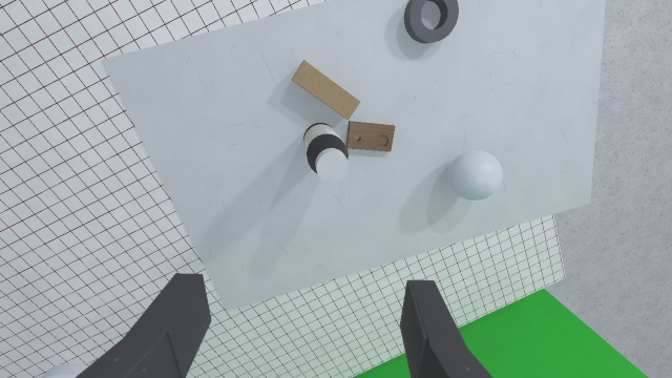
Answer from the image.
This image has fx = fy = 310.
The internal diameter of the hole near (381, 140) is 0.7 inches.
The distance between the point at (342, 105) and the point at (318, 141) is 3.2 inches.
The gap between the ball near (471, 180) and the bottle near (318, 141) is 6.0 inches.
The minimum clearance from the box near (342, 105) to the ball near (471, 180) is 5.9 inches.
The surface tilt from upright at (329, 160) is 89°.
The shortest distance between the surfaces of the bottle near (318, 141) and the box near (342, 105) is 0.8 inches.
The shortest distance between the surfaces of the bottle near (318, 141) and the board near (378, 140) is 0.5 inches.
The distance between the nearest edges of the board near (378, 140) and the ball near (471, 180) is 3.2 inches.
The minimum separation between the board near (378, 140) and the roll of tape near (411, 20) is 4.0 inches.
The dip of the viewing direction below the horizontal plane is 68°.
